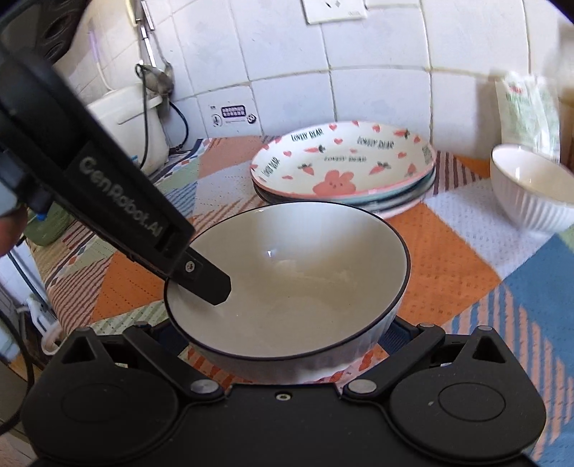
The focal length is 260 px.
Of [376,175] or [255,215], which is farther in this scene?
[376,175]

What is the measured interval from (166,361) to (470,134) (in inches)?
16.37

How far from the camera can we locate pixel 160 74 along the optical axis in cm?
40.6

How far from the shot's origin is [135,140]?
1.420ft

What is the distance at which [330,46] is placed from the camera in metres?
0.300

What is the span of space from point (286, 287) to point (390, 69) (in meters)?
0.337

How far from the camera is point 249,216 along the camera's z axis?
15.9cm

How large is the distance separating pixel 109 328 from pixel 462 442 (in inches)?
10.55

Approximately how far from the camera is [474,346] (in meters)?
0.065

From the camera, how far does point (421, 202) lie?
248 millimetres

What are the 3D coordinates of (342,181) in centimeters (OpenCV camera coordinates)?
(6.2, -7.1, 26.2)

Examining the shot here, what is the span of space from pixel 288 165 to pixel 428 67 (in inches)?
9.55

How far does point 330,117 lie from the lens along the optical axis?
385mm

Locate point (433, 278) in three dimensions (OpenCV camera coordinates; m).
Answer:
(0.115, 0.021, 0.177)

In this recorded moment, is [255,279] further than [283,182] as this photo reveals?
No

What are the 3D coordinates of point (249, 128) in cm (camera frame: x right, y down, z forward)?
(-6.2, -23.6, 47.6)

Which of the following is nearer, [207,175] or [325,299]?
[325,299]

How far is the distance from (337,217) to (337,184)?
12.9 cm

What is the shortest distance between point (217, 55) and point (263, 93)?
0.125 meters

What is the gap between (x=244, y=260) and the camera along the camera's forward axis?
15.4 cm

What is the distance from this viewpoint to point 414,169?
240 millimetres

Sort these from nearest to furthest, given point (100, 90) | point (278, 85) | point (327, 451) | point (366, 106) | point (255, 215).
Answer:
point (327, 451)
point (255, 215)
point (366, 106)
point (278, 85)
point (100, 90)

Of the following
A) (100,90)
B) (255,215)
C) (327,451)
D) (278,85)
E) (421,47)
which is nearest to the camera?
(327,451)
